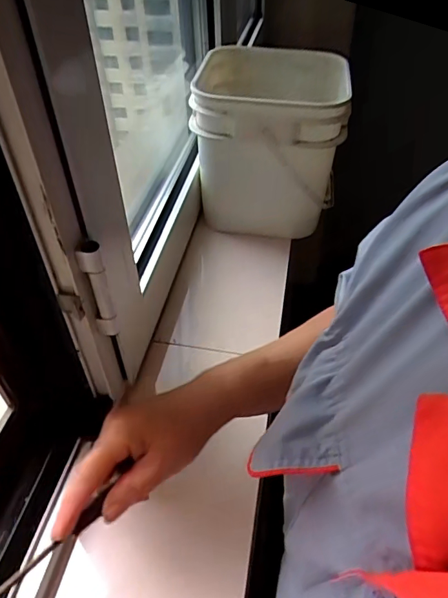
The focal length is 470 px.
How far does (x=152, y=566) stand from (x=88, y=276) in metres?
0.262

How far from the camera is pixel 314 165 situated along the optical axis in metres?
0.610

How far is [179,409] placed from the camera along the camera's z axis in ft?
1.142

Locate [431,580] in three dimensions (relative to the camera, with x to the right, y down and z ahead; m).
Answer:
(0.088, 0.119, 0.200)

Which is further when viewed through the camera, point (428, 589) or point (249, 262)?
point (249, 262)

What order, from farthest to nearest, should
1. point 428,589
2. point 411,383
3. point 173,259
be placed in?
point 173,259
point 411,383
point 428,589

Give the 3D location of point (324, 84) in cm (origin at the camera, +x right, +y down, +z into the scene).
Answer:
(14.8, -31.5, 69.5)

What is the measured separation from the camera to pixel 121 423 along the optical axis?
0.327 m

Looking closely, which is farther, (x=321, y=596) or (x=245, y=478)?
(x=245, y=478)

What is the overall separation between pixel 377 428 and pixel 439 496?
57 millimetres

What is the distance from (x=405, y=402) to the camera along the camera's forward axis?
0.788 ft

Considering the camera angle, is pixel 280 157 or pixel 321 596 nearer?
pixel 321 596

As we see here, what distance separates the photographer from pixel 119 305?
701mm

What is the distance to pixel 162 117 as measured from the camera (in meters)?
0.621

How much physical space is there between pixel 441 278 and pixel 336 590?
17.9cm

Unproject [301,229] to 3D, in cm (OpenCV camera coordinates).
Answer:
(11.3, -10.1, 68.8)

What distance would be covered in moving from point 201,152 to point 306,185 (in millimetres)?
146

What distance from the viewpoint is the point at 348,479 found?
0.260 meters

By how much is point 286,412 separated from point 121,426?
0.375ft

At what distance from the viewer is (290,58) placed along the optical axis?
0.655 metres

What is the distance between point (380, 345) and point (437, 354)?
0.138 ft

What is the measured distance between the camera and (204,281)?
735mm

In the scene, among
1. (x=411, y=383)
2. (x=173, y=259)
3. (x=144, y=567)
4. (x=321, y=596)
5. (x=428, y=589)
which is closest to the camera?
(x=428, y=589)
